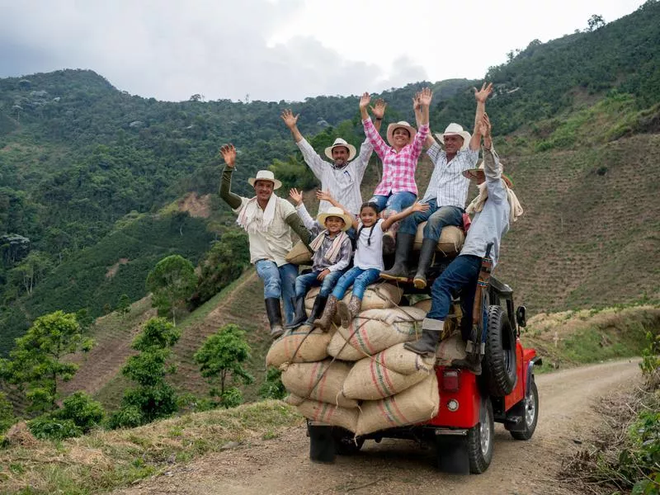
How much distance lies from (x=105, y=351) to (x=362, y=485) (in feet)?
155

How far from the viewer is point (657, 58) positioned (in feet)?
228

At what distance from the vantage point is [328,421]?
544cm

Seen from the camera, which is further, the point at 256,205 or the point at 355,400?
the point at 256,205

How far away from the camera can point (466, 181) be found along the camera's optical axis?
643 centimetres

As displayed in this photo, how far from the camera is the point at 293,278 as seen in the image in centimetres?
677

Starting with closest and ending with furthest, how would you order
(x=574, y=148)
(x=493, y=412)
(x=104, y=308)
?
(x=493, y=412)
(x=574, y=148)
(x=104, y=308)

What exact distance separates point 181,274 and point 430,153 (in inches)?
1663

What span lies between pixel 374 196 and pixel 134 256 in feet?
245

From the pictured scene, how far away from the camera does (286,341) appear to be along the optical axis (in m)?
5.52

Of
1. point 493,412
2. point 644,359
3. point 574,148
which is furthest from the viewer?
point 574,148

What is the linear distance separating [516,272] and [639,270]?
7810mm

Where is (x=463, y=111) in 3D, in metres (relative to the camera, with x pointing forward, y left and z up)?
(79.12, -17.73, 18.06)

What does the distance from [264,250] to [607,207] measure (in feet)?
131

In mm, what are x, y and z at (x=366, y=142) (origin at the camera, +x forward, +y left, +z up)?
(7438, -459, 1316)

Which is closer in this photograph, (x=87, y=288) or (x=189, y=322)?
(x=189, y=322)

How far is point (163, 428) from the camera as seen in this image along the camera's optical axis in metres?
7.82

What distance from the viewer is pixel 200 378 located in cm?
3522

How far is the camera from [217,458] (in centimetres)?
677

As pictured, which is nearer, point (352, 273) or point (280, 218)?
point (352, 273)

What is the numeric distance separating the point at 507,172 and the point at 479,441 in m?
48.9

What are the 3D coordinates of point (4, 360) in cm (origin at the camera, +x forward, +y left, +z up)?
(2927, 1602, -554)

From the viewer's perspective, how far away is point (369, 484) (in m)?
5.50
